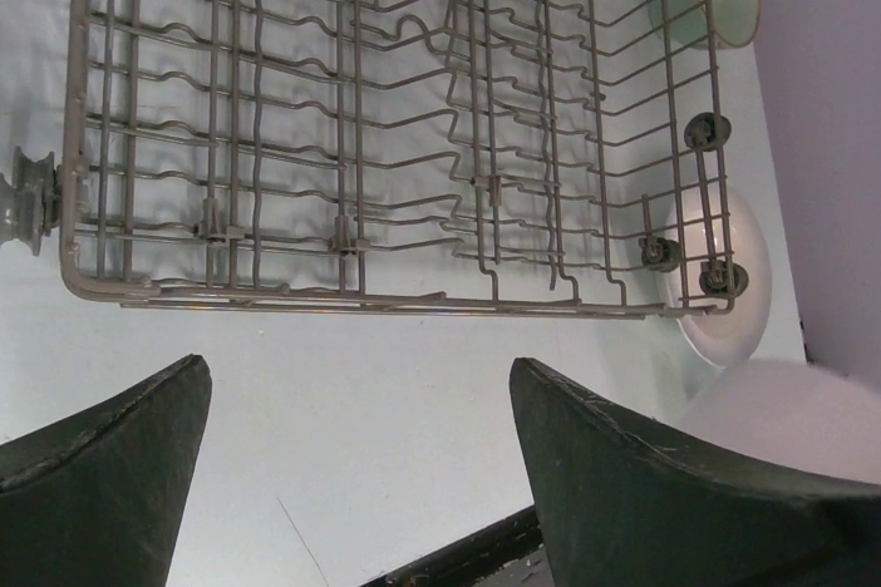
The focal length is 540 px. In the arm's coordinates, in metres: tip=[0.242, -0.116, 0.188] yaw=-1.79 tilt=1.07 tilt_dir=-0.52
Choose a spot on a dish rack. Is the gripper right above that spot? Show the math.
Dish rack: at (341, 156)
Going straight down, the gripper lands at: (205, 365)
Error right in the image ≈ 0.083 m
Error up in the image ≈ 0.138 m
Image right, in the arm's axes = (cos(yaw), sin(yaw)) = (cos(-1.79), sin(-1.79)) = (-0.217, -0.976)
Image up, in the arm's axes = (-sin(yaw), cos(yaw)) = (0.976, -0.217)
Move = error right × image right + error up × image up = 0.083 × (-0.217, -0.976) + 0.138 × (0.976, -0.217) = (0.117, -0.111) m
Goal = tip + move = (0.242, -0.116) + (0.117, -0.111) = (0.359, -0.227) m
Distance to move = √(0.117² + (-0.111)²) = 0.161 m
Lined up (within 0.02 m)? 0.161 ≥ 0.02, so no
